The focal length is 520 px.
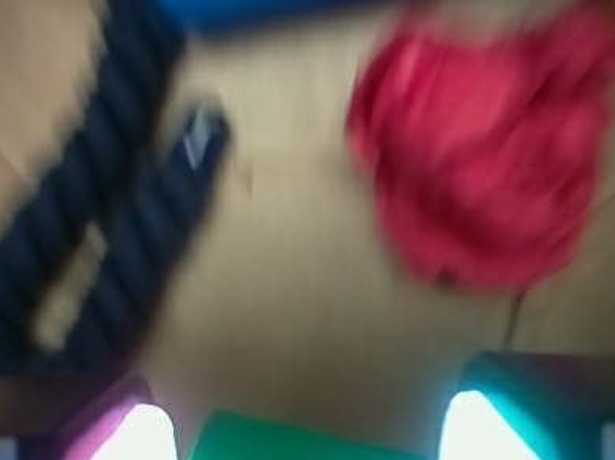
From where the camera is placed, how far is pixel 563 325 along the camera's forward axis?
13.1 cm

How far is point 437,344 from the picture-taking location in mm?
133

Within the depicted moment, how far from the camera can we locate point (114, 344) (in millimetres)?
127

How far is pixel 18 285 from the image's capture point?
0.123 metres

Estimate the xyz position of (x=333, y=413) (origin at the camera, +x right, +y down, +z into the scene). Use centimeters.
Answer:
(0.7, 4.8, 13.5)

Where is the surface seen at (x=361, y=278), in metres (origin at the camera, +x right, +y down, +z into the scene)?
(0.014, 0.012, 0.134)

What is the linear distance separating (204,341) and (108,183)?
0.156ft

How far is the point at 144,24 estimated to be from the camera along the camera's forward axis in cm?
12.0

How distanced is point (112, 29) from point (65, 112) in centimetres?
2.7

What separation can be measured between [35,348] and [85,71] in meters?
0.073

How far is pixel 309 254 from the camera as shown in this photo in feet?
0.440

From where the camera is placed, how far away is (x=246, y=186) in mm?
133

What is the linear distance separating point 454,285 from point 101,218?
0.090 m

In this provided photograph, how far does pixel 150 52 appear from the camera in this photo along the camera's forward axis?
0.121 m

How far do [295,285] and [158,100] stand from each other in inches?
2.29

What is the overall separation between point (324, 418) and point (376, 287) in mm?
37

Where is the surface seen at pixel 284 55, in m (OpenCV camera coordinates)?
(-0.006, -0.043, 0.129)

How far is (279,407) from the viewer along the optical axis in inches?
5.36
